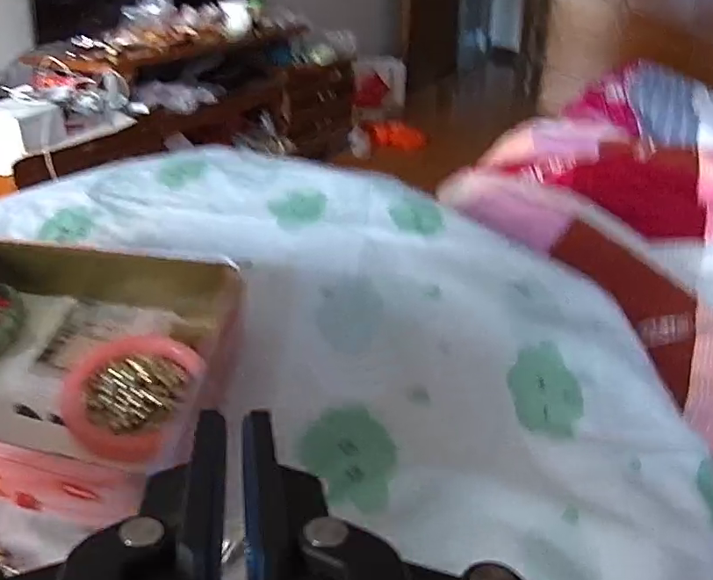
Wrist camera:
From the viewpoint of this photo, the spot at pixel <101, 478> is 0.6ft away.
Relative to the camera, the spot at pixel <505, 72> sits at a depth of 13.8ft.
The distance from the camera to the spot at pixel <43, 59> is 4.0ft.
The range from the camera to the spot at pixel <256, 118> is 5.7ft.
Measured in 3D, the distance from the spot at pixel <567, 44> to the spot at pixel <256, 118> is 6.3ft.
Relative to the camera, the spot at pixel <629, 499> sits at a depth of 0.7ft.
Looking at the spot at pixel <312, 35> and the spot at pixel <567, 44>, the one further back is the spot at pixel <567, 44>.
